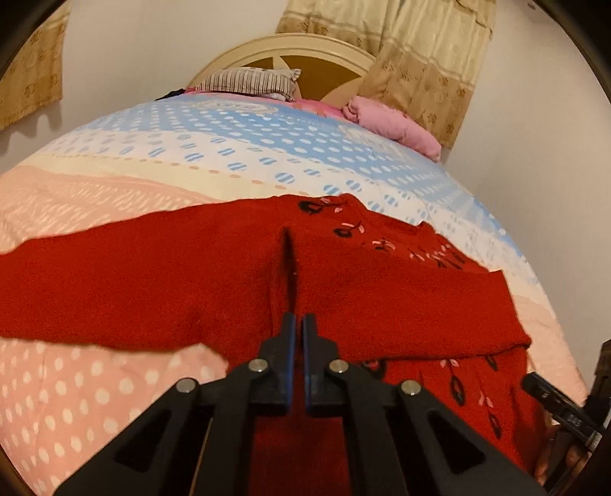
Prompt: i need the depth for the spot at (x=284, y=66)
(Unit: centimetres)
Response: I'd say 119.5 cm.

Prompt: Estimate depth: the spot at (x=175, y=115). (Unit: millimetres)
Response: Its depth is about 541 mm.

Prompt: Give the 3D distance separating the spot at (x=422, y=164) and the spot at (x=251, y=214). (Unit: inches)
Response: Approximately 34.8 in.

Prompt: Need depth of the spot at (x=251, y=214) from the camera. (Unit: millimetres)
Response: The depth is 231 mm.

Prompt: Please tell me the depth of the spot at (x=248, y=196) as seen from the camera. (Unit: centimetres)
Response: 27.2 cm, roughly.

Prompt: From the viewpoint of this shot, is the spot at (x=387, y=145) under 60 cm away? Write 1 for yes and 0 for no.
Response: 0

